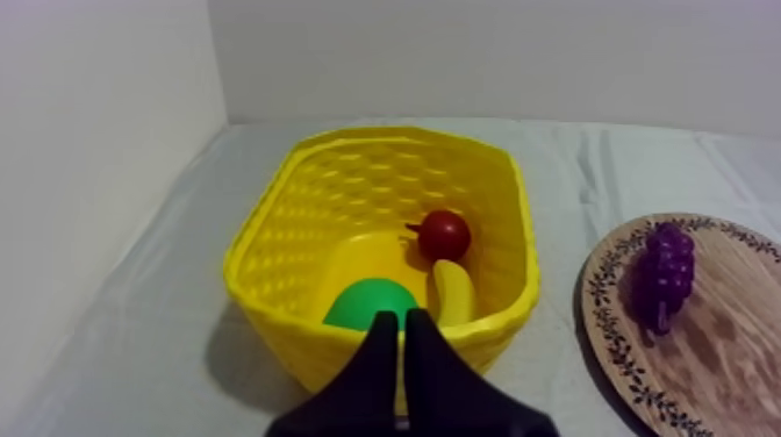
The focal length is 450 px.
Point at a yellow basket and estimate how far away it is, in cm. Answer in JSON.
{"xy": [362, 179], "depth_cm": 41.9}
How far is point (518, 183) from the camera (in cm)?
32.1
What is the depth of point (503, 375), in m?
0.310
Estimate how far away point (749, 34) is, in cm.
51.0
